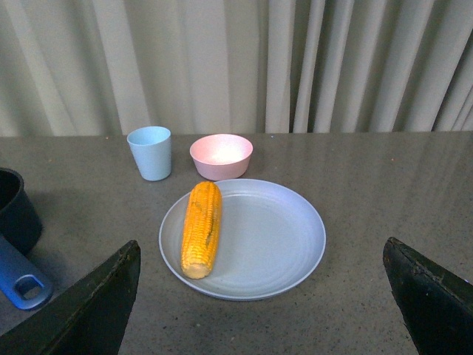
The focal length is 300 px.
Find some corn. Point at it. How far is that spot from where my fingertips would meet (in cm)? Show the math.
Where the fingertips would meet: at (259, 247), depth: about 10.0 cm
Corn: at (201, 233), depth: about 36.7 cm
Ahead = object depth - fingertip depth = 36.7 - 10.0 = 26.7 cm
Right of the fingertips: about -5.2 cm
Down from the fingertips: about 4.3 cm
Distance = sqrt(ahead^2 + right^2 + down^2) = sqrt(26.7^2 + (-5.2)^2 + 4.3^2) = 27.5 cm
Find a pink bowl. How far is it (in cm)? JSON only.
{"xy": [220, 155], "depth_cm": 60.2}
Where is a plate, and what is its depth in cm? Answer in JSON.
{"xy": [271, 244], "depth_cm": 40.5}
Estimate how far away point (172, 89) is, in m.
0.687
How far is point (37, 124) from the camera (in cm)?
73.3
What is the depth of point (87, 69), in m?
0.642
